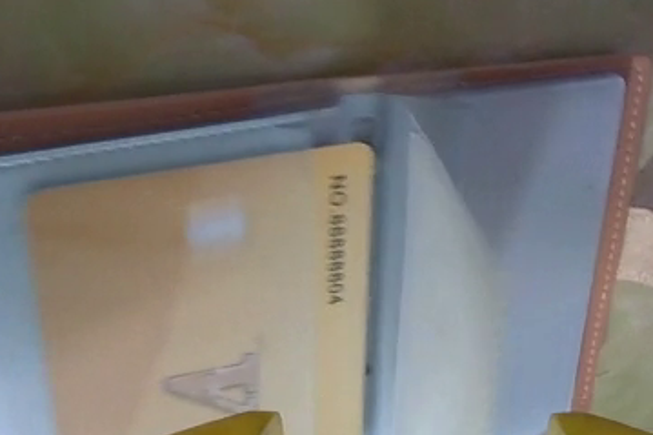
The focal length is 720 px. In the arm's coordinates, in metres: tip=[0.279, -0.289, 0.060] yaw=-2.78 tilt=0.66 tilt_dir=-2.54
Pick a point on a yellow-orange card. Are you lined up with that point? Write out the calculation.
Yellow-orange card: pixel (188, 308)
Spot straight below the gripper: (289, 294)
Offset right in the picture ≈ -0.017 m
Offset up in the picture ≈ 0.002 m
Picture right, in the arm's axes = (cos(yaw), sin(yaw)) = (cos(-2.78), sin(-2.78)) = (-0.935, -0.354)
Picture up, in the arm's axes = (-sin(yaw), cos(yaw)) = (0.354, -0.935)
Move = offset right × picture right + offset up × picture up = -0.017 × (-0.935, -0.354) + 0.002 × (0.354, -0.935) = (0.017, 0.004) m
Target = tip + move = (0.279, -0.289) + (0.017, 0.004) = (0.296, -0.285) m
Distance to move = √(0.017² + 0.004²) = 0.017 m
Lined up (within 0.02 m)? 0.017 < 0.02, so yes
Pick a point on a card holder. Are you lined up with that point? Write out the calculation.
Card holder: pixel (615, 217)
Spot straight below the gripper: (289, 294)
Offset right in the picture ≈ 0.093 m
Offset up in the picture ≈ -0.012 m (measured in the arm's xy plane; from this camera angle, the point appears above the landing spot)
Picture right, in the arm's axes = (cos(yaw), sin(yaw)) = (cos(-2.78), sin(-2.78)) = (-0.935, -0.354)
Picture up, in the arm's axes = (-sin(yaw), cos(yaw)) = (0.354, -0.935)
Move = offset right × picture right + offset up × picture up = 0.093 × (-0.935, -0.354) + (-0.012) × (0.354, -0.935) = (-0.091, -0.022) m
Target = tip + move = (0.279, -0.289) + (-0.091, -0.022) = (0.188, -0.311) m
Distance to move = √((-0.091)² + (-0.022)²) = 0.094 m
Lined up (within 0.02 m)? 0.094 ≥ 0.02, so no
